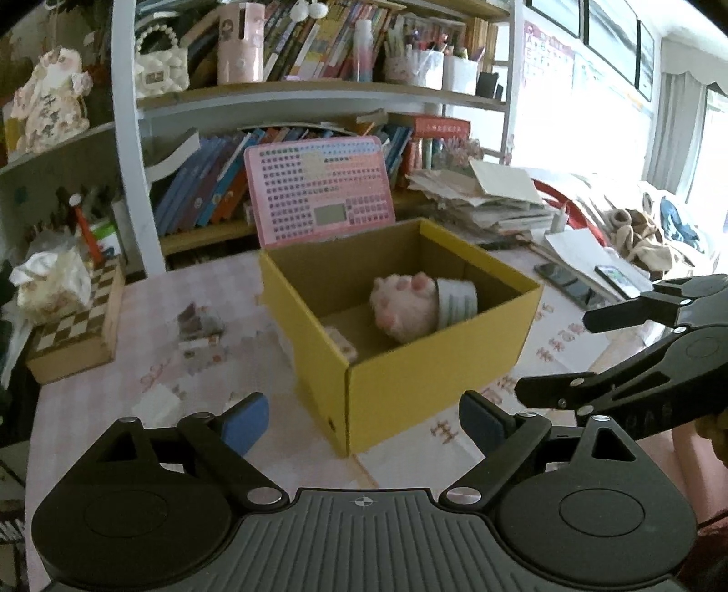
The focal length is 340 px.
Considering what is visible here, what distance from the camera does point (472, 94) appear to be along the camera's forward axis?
2.359 feet

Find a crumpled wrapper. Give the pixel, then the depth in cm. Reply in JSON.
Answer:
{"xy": [198, 319], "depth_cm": 39.8}

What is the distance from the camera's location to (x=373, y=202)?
736mm

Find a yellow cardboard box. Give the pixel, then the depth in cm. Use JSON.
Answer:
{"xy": [423, 378], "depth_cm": 28.8}

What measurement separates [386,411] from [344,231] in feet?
1.66

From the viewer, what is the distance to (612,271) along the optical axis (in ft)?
2.00

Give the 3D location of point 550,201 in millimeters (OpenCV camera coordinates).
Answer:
(476, -292, 755)

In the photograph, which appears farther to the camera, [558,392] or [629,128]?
[629,128]

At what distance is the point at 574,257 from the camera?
64.4 cm

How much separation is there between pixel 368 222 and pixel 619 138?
2391 mm

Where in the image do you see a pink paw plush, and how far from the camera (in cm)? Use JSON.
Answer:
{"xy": [403, 303], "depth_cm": 39.1}

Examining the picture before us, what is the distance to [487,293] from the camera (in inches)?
15.75

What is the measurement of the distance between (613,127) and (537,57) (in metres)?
1.12

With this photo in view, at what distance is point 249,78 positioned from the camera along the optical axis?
474mm

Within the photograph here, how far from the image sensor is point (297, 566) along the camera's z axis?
0.04 metres

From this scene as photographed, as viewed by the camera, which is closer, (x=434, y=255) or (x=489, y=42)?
(x=434, y=255)

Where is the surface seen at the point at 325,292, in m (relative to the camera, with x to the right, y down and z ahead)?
(-0.055, -0.030, 0.452)

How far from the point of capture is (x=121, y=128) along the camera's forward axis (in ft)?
1.28

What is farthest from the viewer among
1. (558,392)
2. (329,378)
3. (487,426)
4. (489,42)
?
(489,42)

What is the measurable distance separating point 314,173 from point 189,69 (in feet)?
1.15
